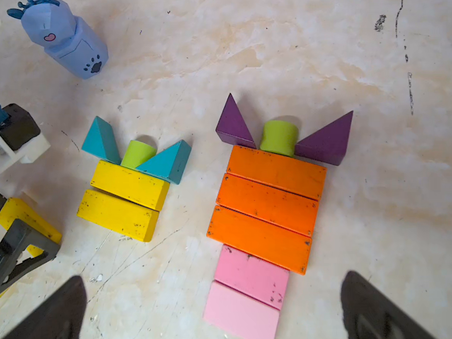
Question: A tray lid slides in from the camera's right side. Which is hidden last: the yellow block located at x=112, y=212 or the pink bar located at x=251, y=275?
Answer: the yellow block

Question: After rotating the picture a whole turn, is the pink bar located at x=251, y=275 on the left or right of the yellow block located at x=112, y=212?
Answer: right

